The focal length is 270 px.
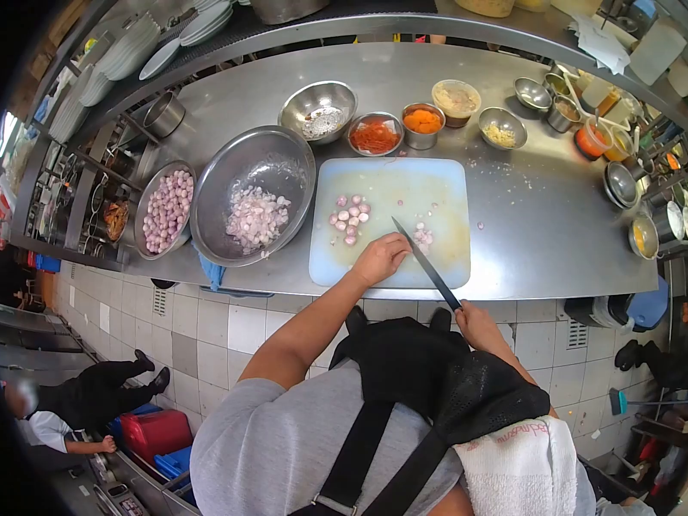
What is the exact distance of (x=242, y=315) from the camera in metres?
1.587

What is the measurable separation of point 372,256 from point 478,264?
0.916ft

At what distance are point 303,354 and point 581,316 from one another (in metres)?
1.781

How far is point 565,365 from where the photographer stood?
114.9 centimetres

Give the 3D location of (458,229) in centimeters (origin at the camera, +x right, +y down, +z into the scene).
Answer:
(27.4, -6.8, 59.4)

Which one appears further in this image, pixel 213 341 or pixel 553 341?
pixel 213 341

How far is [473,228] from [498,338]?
0.304 metres

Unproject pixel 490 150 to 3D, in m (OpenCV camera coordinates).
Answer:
(0.423, -0.324, 0.653)

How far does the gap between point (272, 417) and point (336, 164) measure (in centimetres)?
61.3

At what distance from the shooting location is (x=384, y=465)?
15.3 cm

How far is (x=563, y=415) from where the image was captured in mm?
1090

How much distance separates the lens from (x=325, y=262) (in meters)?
0.645

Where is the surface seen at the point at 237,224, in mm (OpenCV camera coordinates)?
(-306, -92, 709)

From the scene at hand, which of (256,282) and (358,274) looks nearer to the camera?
(358,274)

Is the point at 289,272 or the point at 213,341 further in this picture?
the point at 213,341

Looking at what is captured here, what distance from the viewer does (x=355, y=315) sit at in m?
1.425

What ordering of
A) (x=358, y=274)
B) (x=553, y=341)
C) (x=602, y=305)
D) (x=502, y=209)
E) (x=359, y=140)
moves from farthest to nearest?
(x=553, y=341) → (x=602, y=305) → (x=359, y=140) → (x=502, y=209) → (x=358, y=274)

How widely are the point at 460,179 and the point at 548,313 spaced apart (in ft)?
4.129

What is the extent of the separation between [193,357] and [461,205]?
1.900 metres

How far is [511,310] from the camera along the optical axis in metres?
1.288

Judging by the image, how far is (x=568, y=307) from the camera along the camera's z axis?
120.3 centimetres

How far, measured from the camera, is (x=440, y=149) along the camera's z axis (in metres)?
0.682

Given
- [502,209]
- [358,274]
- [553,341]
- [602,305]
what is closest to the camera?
[358,274]
